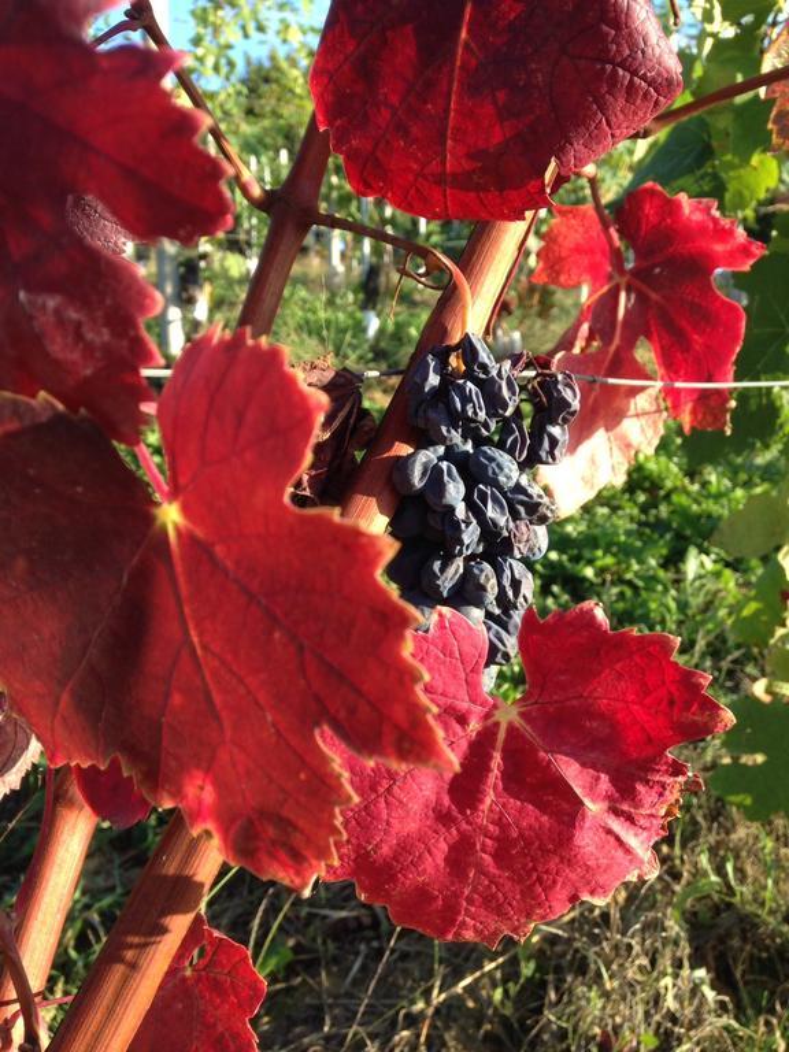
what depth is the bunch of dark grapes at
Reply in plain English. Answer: Roughly 457 mm from the viewpoint.
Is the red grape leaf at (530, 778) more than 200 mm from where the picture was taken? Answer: yes
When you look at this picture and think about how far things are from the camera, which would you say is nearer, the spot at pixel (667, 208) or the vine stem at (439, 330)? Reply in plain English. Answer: The vine stem at (439, 330) sits closer.
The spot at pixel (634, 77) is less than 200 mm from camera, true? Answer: no
